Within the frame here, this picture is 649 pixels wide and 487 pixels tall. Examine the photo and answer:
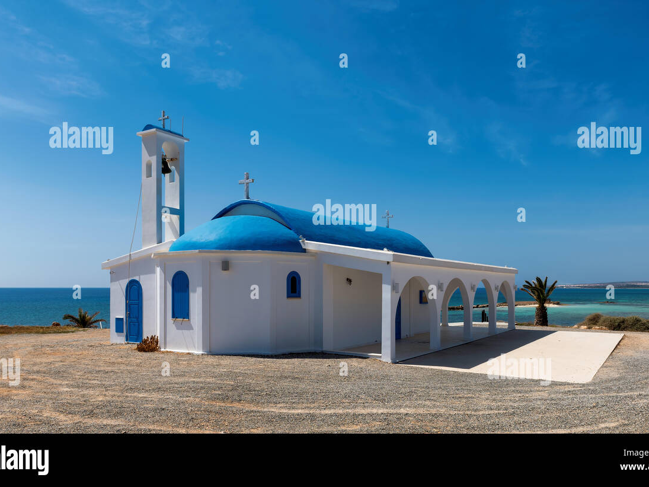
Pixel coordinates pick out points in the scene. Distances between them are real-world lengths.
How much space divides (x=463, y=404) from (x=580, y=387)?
11.3ft

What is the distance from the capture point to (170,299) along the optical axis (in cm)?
1457

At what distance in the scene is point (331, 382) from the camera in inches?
386

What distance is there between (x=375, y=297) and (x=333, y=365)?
5.48m

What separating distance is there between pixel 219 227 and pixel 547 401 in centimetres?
1053

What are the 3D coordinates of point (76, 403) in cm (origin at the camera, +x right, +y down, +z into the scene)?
(-426, 274, 806)

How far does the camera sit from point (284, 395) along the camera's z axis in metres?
8.52

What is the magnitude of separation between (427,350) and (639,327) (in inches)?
712

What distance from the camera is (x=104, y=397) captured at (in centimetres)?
845

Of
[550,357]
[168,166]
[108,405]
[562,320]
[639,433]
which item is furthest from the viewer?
[562,320]

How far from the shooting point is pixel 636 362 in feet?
43.0

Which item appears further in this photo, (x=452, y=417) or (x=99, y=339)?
(x=99, y=339)

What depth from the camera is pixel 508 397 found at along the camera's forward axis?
8.42m

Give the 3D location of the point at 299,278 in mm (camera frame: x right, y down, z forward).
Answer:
(-790, 1100, 14368)

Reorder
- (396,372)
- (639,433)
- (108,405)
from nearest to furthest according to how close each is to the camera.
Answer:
1. (639,433)
2. (108,405)
3. (396,372)

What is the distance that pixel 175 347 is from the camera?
47.3 ft

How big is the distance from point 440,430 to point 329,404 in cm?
215

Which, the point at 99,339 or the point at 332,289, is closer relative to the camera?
the point at 332,289

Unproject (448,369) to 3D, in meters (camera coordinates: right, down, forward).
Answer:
(3.18, 3.23, 11.61)

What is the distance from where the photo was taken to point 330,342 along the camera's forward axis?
14.7 meters

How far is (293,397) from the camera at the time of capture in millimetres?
8392

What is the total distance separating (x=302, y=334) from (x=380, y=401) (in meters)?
6.48

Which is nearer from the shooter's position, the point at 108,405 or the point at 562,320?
the point at 108,405
